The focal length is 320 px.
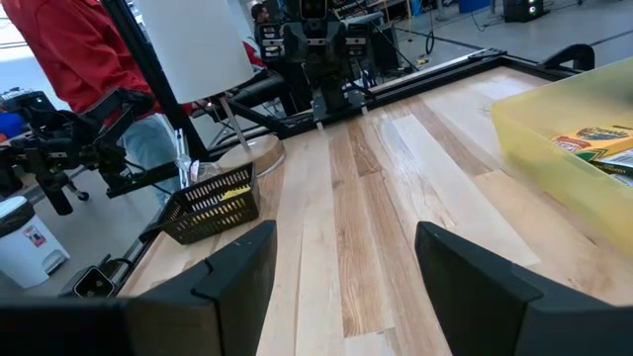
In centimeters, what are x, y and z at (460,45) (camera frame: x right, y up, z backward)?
(189.4, 175.1, -420.2)

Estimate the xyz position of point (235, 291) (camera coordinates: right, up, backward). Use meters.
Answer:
(-0.017, -0.024, -0.068)

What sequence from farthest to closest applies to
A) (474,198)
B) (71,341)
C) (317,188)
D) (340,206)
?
(317,188), (340,206), (474,198), (71,341)

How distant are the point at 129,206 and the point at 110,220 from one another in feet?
0.71

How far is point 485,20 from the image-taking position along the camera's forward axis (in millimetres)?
4857

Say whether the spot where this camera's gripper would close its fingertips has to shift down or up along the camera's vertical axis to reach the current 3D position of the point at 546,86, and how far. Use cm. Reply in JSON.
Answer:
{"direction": "up", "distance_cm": 13.0}

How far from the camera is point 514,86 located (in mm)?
583

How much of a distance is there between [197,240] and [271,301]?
0.697 ft

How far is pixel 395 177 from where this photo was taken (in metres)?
0.46

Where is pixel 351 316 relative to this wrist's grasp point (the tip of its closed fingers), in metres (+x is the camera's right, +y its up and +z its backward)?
(0.021, -0.104, -0.176)

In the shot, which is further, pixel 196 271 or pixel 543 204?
pixel 543 204

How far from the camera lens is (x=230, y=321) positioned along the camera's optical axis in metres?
0.07

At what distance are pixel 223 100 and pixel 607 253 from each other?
586mm

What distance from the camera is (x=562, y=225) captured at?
29.1 centimetres

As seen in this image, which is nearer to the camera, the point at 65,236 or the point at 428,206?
the point at 428,206

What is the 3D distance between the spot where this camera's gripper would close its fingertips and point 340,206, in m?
0.34

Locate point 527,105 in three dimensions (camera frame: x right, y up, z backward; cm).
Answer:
(26.1, 9.1, -39.3)

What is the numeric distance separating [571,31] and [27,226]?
5.28 m

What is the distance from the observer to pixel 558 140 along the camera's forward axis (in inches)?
14.55

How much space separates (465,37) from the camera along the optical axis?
14.628ft

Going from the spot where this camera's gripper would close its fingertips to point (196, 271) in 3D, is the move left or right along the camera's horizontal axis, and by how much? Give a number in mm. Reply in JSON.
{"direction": "left", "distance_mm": 37}

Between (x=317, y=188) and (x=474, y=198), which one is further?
(x=317, y=188)

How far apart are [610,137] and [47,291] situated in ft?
10.29

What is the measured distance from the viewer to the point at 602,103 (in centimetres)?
39.3

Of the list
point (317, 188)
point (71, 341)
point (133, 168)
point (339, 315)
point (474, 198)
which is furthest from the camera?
point (133, 168)

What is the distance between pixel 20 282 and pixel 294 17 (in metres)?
3.13

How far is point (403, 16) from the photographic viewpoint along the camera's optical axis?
5611 millimetres
